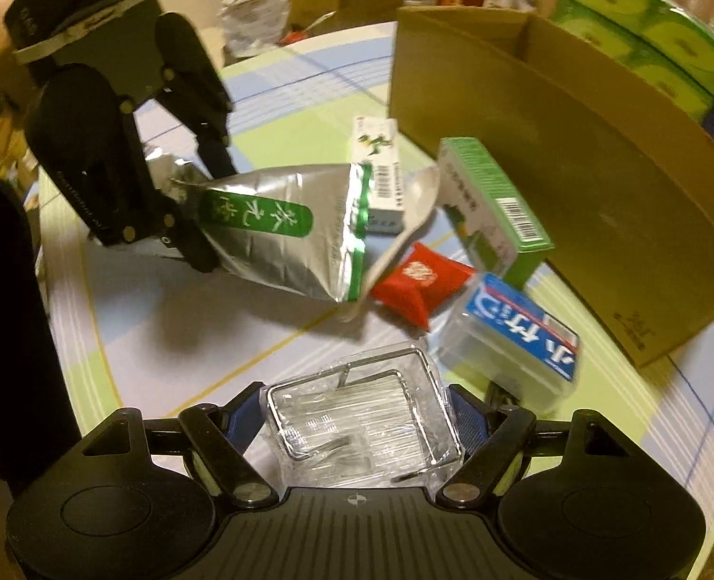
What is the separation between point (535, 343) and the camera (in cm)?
18.3

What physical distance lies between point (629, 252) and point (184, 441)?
267 millimetres

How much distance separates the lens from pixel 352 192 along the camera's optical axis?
0.197 m

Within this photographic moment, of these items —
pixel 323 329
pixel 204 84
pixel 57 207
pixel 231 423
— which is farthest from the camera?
pixel 57 207

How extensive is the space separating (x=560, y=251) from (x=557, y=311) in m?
0.048

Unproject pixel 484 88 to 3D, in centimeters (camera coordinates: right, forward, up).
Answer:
(9.7, 23.0, 15.5)

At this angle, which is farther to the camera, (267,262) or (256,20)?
(256,20)

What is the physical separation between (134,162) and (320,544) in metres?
0.152

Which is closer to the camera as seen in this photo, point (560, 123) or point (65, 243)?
point (560, 123)

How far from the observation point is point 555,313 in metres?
0.247

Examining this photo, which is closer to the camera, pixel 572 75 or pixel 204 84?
pixel 204 84

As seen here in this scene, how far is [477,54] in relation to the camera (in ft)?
0.701

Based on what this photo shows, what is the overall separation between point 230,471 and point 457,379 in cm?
18.0

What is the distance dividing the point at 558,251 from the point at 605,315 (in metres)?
0.066

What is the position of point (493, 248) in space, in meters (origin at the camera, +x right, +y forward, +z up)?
(0.092, 0.228, 0.028)

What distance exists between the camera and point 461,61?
0.230m

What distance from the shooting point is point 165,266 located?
25.3 cm

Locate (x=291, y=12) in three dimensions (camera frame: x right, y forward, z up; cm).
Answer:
(-24.5, 103.4, 105.6)

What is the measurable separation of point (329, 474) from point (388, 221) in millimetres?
193

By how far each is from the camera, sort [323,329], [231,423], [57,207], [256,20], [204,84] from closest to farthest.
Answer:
[231,423]
[204,84]
[323,329]
[57,207]
[256,20]

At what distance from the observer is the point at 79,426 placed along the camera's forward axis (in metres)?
0.183

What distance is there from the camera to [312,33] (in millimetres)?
1046

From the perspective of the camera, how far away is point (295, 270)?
0.639ft
